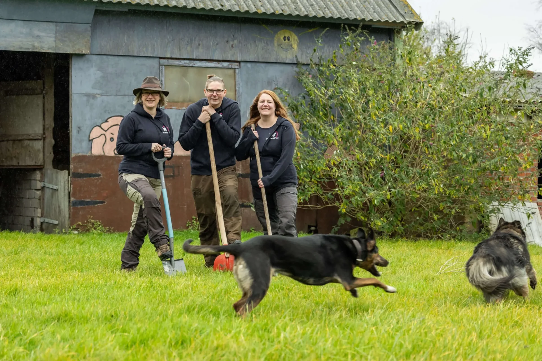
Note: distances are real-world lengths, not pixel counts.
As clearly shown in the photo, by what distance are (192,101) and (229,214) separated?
554 centimetres

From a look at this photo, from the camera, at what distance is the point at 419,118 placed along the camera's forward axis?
10461 millimetres

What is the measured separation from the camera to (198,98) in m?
12.3

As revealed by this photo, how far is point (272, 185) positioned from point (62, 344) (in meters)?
3.69

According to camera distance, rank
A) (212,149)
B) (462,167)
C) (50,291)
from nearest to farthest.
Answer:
1. (50,291)
2. (212,149)
3. (462,167)

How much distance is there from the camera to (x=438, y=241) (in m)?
10.7

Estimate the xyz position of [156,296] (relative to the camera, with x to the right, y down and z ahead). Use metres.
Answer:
(-0.99, 0.99, 5.13)

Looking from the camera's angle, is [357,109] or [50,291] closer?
[50,291]

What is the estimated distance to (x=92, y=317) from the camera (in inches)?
168

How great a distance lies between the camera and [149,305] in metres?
4.73

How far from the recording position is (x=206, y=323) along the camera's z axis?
4039 millimetres

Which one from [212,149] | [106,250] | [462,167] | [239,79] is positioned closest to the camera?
[212,149]

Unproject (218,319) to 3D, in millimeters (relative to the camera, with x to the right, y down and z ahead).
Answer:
(-372, 995, 4270)

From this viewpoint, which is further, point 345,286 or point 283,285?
point 283,285

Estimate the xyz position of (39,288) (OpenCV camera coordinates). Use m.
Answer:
(-2.14, 1.00, 5.54)

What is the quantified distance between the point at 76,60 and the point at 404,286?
8159 millimetres

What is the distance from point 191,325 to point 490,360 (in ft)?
6.22

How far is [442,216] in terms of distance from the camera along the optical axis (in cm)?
1149

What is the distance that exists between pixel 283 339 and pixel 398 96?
793cm

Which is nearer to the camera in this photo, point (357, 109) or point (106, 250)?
point (106, 250)

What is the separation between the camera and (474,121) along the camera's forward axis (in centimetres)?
1086

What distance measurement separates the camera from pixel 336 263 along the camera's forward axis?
15.2 ft

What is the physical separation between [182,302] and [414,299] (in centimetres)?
209
